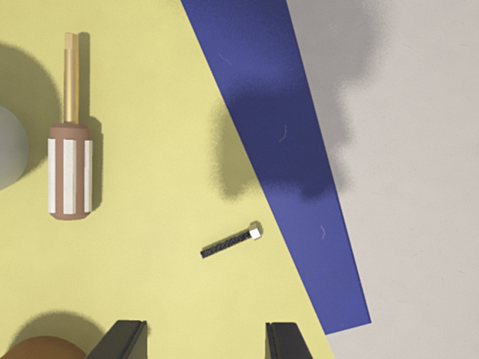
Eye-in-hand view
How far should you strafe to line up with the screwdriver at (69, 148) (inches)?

left: 3.6 inches

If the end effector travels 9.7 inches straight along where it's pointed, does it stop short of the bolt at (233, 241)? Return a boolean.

false

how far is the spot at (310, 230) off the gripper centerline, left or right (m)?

right: 0.059 metres

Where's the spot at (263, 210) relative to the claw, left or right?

right

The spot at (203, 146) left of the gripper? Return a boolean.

true

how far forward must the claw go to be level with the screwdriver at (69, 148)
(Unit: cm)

10.5 centimetres

